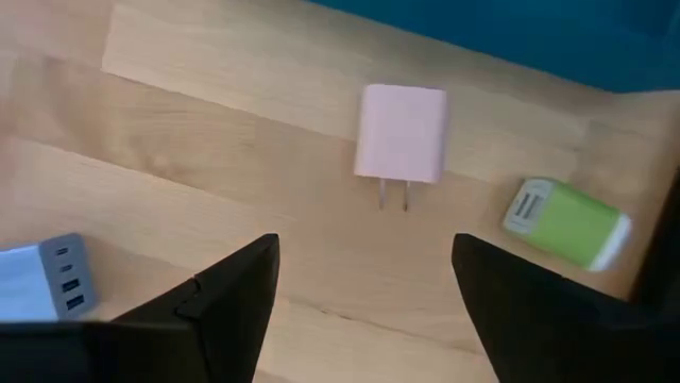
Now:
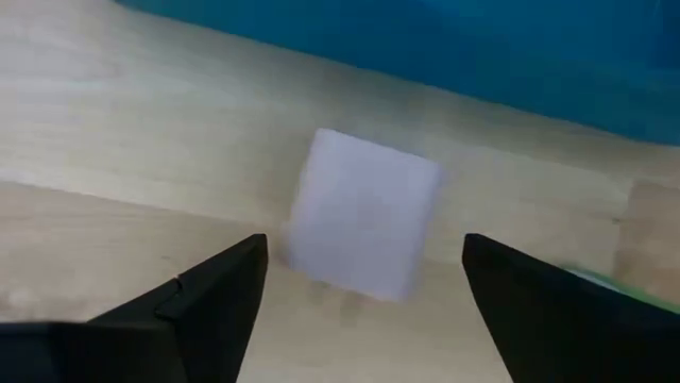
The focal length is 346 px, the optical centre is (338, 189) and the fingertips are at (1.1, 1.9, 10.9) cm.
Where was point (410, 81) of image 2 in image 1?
[432, 39]
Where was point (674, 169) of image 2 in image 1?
[624, 114]
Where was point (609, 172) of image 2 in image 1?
[570, 113]
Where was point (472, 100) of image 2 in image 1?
[475, 55]
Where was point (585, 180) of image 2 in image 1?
[551, 117]
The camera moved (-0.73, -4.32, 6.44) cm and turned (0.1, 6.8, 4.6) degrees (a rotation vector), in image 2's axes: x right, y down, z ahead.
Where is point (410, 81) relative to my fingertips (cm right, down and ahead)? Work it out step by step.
Same point in image 1: (432, 39)
Lens distortion: small
Corrected for the turn = (432, 39) rotated by (-0.1, -6.8, -4.6) degrees = (377, 38)
Shift in y = 38 − 81 = -43 px
Pixels from centre = 38 − 189 = -151 px
Depth = (focal length × move down − pixels from centre × move ahead) ÷ shift = (346 × (-4.32) − (-151) × 6.44) ÷ (-43) = (-1494.72 − (-972.44)) ÷ (-43) = -522.28 ÷ (-43) = 12.1 cm
Right of the camera = (x − centre x) × depth ÷ focal length = (410 − 338) × 12.1 ÷ 346 = 2.5 cm
Down from the camera = (y − centre y) × depth ÷ focal length = (81 − 189) × 12.1 ÷ 346 = -3.8 cm
Offset = (right, down, depth) − fingertips = (2.5, -3.8, 12.1) − (1.1, 1.9, 10.9) = (1.4, -5.7, 1.2) cm
Is that point where the fingertips would close? no
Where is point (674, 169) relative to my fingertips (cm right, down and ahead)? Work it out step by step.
Same point in image 1: (624, 114)
Lens distortion: small
Corrected for the turn = (624, 114) rotated by (-0.1, -6.8, -4.6) degrees = (555, 102)
Shift in x = 555 − 674 = -119 px
Pixels from centre = 555 − 338 = 217 px
Depth = (focal length × move right − pixels from centre × move ahead) ÷ shift = (346 × (-0.73) − 217 × 6.44) ÷ (-119) = (-252.58 − 1397.48) ÷ (-119) = -1650.06 ÷ (-119) = 13.9 cm
Right of the camera = (x − centre x) × depth ÷ focal length = (674 − 338) × 13.9 ÷ 346 = 13.5 cm
Down from the camera = (y − centre y) × depth ÷ focal length = (169 − 189) × 13.9 ÷ 346 = -0.8 cm
Offset = (right, down, depth) − fingertips = (13.5, -0.8, 13.9) − (1.1, 1.9, 10.9) = (12.4, -2.7, 3.0) cm
Is that point where the fingertips would close? no
